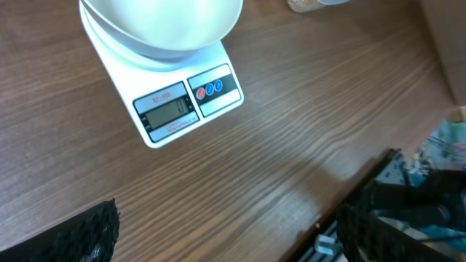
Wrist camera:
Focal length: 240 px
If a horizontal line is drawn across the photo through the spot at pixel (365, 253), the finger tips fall above it.
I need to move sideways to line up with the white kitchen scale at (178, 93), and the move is 7 cm to the left.
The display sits 22 cm from the gripper's fingertips.
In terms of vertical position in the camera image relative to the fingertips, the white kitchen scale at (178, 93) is further up.
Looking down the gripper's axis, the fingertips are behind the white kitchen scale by 21 cm.
